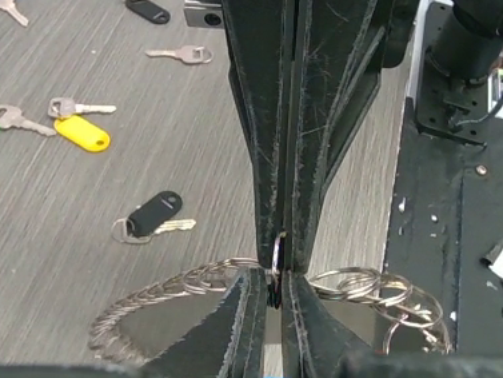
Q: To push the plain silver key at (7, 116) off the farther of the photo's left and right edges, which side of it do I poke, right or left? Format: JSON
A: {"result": "left"}
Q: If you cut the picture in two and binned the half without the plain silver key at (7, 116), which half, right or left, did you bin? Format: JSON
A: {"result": "right"}
